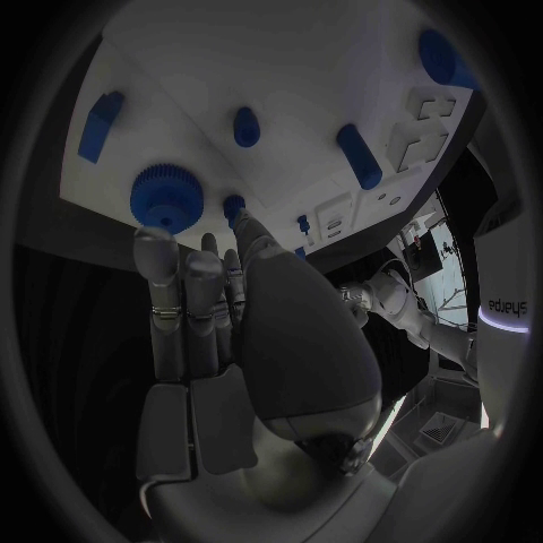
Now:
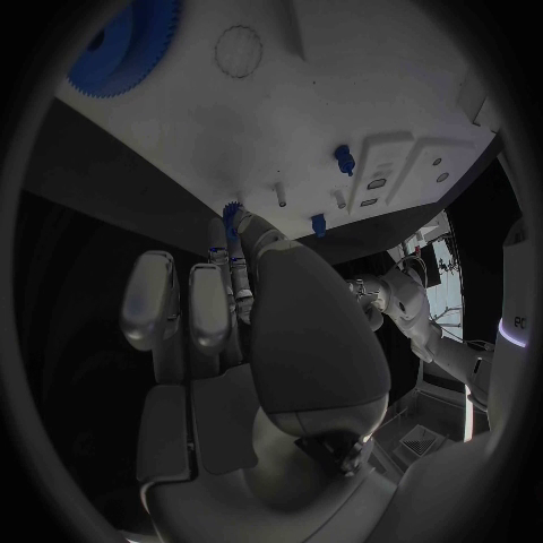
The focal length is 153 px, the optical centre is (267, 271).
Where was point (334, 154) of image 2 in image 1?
[297, 220]
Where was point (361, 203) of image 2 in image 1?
[328, 236]
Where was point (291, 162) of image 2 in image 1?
[270, 231]
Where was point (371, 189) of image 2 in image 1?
[332, 228]
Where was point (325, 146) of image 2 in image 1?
[289, 220]
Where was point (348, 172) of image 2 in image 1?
[306, 232]
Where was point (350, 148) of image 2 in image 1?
[306, 215]
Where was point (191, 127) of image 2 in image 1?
[213, 232]
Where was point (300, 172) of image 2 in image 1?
[277, 234]
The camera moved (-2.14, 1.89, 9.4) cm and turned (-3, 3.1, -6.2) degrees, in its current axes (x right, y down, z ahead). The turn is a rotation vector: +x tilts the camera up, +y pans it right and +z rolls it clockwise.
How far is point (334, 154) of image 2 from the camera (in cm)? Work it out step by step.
Same point in image 1: (297, 220)
Lens distortion: too large to triangulate
Depth by eye ≈ 11.1 cm
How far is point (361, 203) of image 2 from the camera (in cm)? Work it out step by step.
Same point in image 1: (328, 236)
Lens distortion: too large to triangulate
Depth by eye ≈ 17.1 cm
